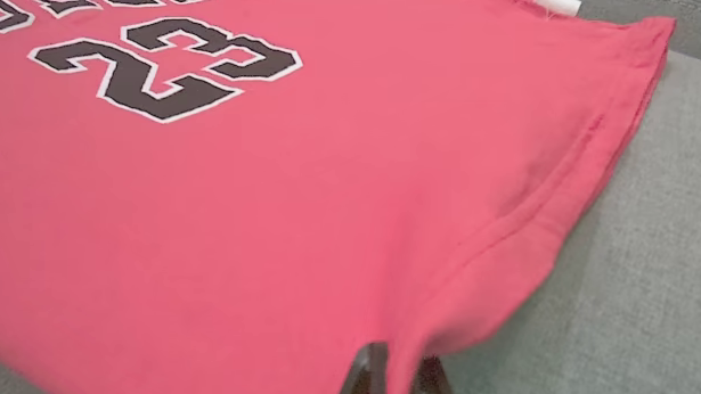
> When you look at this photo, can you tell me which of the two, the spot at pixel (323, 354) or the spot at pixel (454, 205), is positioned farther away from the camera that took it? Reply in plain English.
Seen from the camera, of the spot at pixel (323, 354) and the spot at pixel (454, 205) the further one is the spot at pixel (454, 205).
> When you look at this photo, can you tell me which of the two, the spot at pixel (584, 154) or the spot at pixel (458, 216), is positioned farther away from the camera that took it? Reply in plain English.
Seen from the camera, of the spot at pixel (584, 154) and the spot at pixel (458, 216) the further one is the spot at pixel (584, 154).
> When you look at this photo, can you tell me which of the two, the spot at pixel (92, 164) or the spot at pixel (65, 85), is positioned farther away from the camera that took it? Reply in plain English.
Seen from the camera, of the spot at pixel (92, 164) and the spot at pixel (65, 85) the further one is the spot at pixel (65, 85).
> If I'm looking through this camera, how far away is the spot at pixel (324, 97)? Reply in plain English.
The camera sees the spot at pixel (324, 97) at a depth of 24 cm.
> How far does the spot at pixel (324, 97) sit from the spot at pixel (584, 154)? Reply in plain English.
The 3D distance between the spot at pixel (584, 154) and the spot at pixel (324, 97) comes to 11 cm.
